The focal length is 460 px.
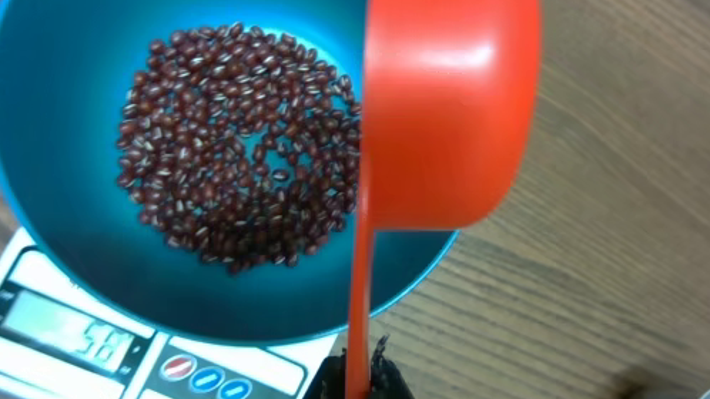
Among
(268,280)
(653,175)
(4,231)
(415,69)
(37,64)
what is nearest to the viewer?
(415,69)

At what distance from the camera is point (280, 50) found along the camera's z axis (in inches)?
8.95

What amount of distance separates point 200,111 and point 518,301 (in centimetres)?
21.4

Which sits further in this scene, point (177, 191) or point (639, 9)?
point (639, 9)

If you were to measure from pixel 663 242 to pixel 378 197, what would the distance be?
1.037ft

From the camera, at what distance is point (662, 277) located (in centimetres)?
31.5

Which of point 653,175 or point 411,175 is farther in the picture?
point 653,175

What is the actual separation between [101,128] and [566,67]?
0.29 m

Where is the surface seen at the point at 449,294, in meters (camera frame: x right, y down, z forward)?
(0.057, 0.057, 0.275)

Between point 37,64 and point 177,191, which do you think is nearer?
point 37,64

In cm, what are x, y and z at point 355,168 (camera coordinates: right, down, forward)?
(0.1, -1.5, 22.9)

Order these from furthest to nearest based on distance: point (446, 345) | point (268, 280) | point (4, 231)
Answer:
point (446, 345) > point (4, 231) > point (268, 280)

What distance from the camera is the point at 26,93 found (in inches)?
6.17

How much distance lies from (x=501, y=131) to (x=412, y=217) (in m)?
0.02

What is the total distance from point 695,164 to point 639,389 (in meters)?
0.17

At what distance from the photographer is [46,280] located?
8.22 inches

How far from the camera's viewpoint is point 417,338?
0.27 m

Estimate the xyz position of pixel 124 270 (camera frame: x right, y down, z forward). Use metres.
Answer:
(-0.083, 0.026, 0.168)

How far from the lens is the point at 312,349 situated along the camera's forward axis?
230 mm

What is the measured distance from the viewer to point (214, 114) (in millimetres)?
215

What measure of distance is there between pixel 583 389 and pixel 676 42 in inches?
10.75

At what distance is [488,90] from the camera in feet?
0.27

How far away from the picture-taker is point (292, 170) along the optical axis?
0.22 m
